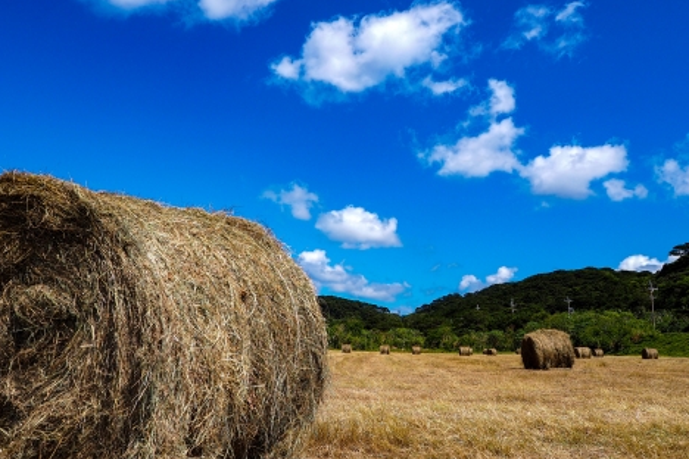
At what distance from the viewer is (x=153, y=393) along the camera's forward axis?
3.74 meters

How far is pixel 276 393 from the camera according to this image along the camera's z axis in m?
5.28

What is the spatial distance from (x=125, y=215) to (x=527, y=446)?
4118 millimetres

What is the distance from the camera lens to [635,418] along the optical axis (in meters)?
7.33

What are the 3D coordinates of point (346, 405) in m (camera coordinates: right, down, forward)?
(0.03, 2.51, 8.73)

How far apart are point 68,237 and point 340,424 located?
3724mm

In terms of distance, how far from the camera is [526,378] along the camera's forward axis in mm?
15388

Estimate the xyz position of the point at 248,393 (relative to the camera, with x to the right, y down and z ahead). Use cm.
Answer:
(-77, 131, 490)

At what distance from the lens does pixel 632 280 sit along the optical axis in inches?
3096

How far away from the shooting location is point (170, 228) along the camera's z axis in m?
4.90

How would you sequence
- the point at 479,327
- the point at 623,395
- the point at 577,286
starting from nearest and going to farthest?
the point at 623,395, the point at 479,327, the point at 577,286

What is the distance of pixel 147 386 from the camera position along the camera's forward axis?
148 inches

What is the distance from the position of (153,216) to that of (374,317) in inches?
2393

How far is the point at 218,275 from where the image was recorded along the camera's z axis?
4.88 m

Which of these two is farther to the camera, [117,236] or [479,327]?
[479,327]

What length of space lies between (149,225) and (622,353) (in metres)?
40.7

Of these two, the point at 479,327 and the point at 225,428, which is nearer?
the point at 225,428

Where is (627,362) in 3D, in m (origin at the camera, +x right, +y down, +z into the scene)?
(11.09, 5.22, 23.86)

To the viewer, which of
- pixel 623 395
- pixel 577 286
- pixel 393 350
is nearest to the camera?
pixel 623 395

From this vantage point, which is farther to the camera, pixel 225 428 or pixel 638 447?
pixel 638 447

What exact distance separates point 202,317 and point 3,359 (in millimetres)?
1490

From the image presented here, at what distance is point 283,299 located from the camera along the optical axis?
5591mm

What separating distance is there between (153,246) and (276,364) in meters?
1.59
